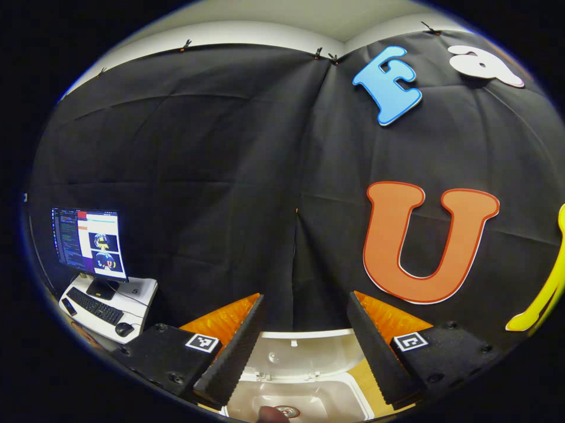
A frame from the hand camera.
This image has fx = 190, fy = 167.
Guess how far pixel (374,111) is from the lens. Measure in metres. Just the number.

0.418

Work out how far pixel (272,83) is from the camera's viewpoint. Measure in metres. Just the number.

0.559

Determine whether pixel (282,89) is located at a distance greater than 1 meter from the camera.

no

From the camera's viewpoint, is pixel (418,91) closer in than pixel (167,224)?

yes

Pixel (270,126) and pixel (455,168): which is further from the camera?

pixel (270,126)

